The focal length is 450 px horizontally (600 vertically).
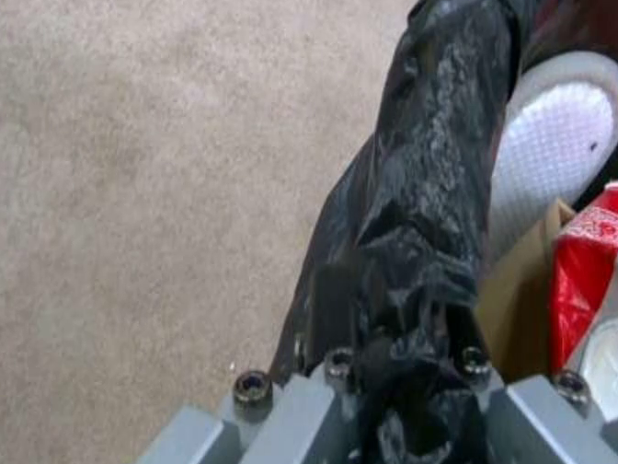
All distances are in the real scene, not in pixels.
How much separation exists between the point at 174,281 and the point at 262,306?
10.2 cm

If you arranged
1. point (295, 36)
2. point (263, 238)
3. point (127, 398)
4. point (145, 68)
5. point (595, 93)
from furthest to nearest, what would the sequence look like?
point (295, 36) > point (145, 68) > point (263, 238) > point (127, 398) > point (595, 93)

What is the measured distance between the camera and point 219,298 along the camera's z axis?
522 mm

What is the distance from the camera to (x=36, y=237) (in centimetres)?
50.7

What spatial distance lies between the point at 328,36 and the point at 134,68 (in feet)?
1.094

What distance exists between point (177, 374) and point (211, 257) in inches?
4.61

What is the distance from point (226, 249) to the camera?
55.3cm

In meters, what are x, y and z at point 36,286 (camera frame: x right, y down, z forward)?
(-0.282, 0.043, 0.481)

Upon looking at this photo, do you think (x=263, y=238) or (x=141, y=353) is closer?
(x=141, y=353)

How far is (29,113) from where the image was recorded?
0.582 meters

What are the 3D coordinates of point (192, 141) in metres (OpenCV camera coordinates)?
(-0.156, -0.092, 0.623)

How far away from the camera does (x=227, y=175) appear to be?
1.994 ft

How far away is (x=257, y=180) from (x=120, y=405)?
0.896 feet

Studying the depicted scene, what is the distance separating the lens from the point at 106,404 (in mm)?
441

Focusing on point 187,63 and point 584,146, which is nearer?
point 584,146

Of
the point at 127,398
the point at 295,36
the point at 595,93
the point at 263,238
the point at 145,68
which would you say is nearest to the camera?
the point at 595,93

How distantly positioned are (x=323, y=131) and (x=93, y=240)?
0.339 m

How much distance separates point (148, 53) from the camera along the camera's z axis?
0.681 m

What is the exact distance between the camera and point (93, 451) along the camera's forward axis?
1.378 ft

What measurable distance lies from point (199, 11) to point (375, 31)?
1.058 feet

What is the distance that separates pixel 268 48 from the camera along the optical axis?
2.474 ft

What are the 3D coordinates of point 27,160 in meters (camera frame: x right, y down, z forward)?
(-0.331, -0.062, 0.550)

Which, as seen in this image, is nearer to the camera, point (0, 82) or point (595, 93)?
point (595, 93)
